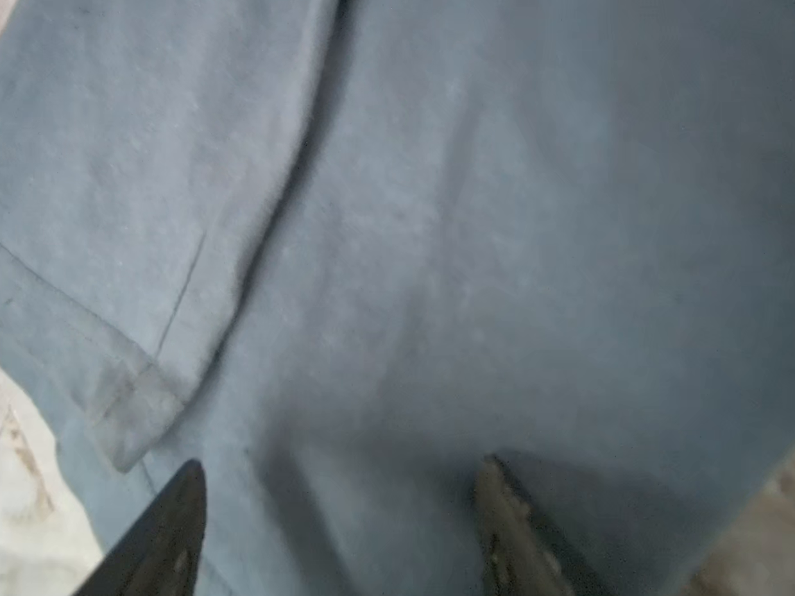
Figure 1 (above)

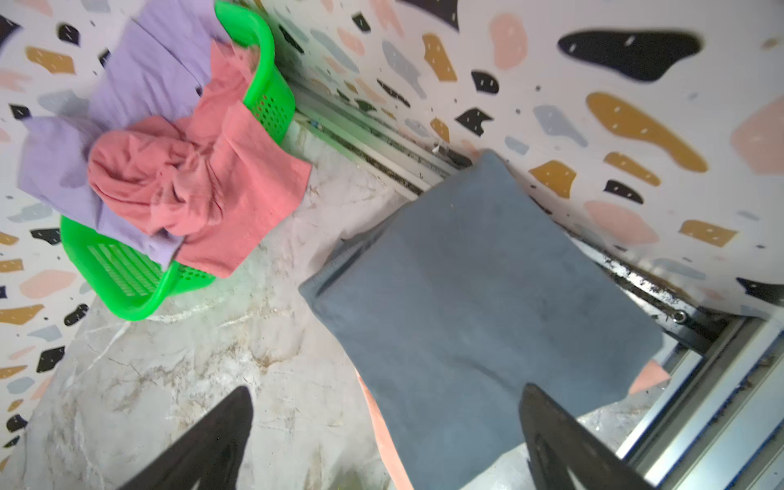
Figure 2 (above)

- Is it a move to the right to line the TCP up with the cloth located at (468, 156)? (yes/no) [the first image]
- yes
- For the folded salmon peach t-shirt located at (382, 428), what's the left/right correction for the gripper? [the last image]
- 0.2 centimeters to the left
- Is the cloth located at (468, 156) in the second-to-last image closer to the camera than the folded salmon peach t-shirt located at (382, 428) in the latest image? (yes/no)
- yes
